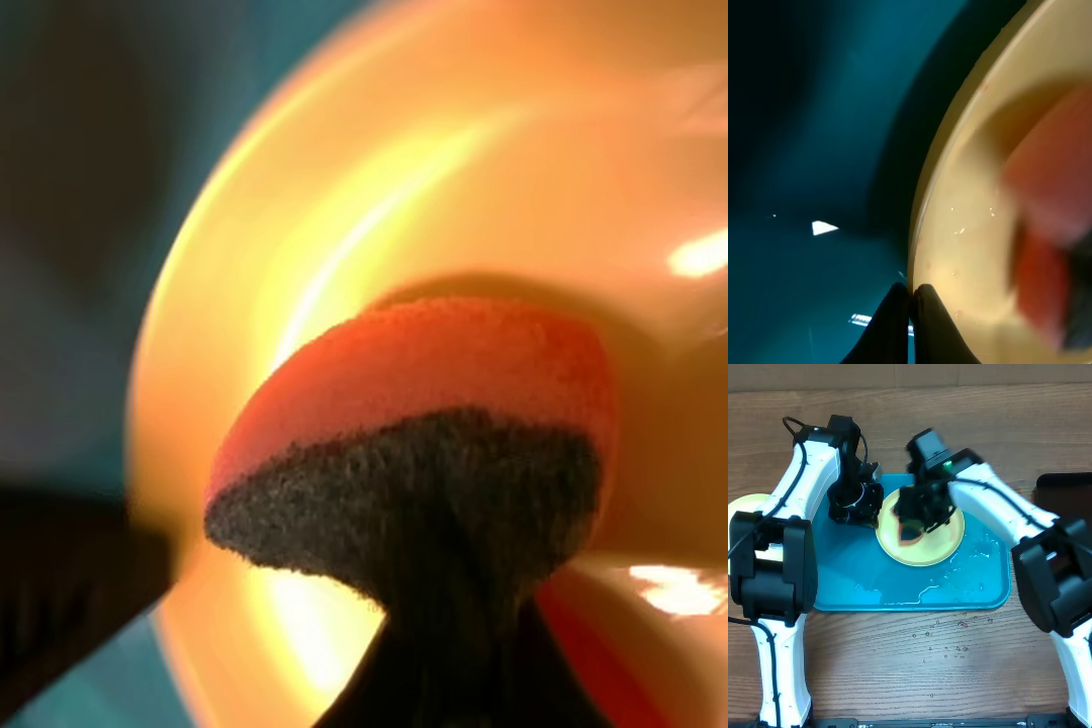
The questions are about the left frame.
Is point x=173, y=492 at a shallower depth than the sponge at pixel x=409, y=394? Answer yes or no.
no
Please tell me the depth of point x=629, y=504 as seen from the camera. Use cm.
8.6 centimeters
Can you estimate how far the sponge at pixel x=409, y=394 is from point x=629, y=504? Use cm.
3.6 centimeters
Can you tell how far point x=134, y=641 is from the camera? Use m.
0.166 meters
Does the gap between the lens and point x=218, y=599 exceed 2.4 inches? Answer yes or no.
yes
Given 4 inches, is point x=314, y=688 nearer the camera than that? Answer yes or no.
no
